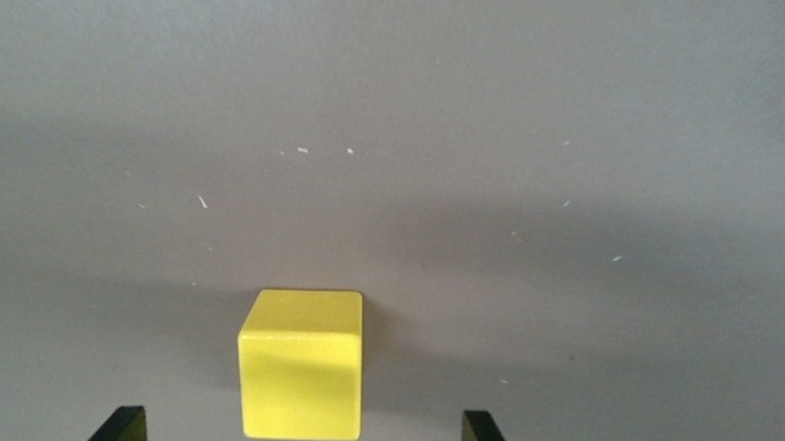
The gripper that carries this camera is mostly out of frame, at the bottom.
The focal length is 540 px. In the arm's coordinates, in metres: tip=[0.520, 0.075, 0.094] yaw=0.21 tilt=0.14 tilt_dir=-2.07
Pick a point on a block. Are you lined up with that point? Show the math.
Block: pixel (300, 366)
Where the gripper would land: (329, 343)
Gap right in the picture ≈ -0.012 m
Gap up in the picture ≈ -0.011 m
Picture right, in the arm's axes = (cos(yaw), sin(yaw)) = (cos(0.21), sin(0.21)) = (0.978, 0.208)
Picture up, in the arm's axes = (-sin(yaw), cos(yaw)) = (-0.208, 0.978)
Move = gap right · picture right + gap up · picture up = -0.012 · (0.978, 0.208) + (-0.011) · (-0.208, 0.978) = (-0.009, -0.013) m
New position = tip + move = (0.520, 0.075) + (-0.009, -0.013) = (0.511, 0.062) m
Length of the move = √((-0.009)² + (-0.013)²) = 0.016 m
Lined up (within 0.02 m)? 0.016 < 0.02, so yes
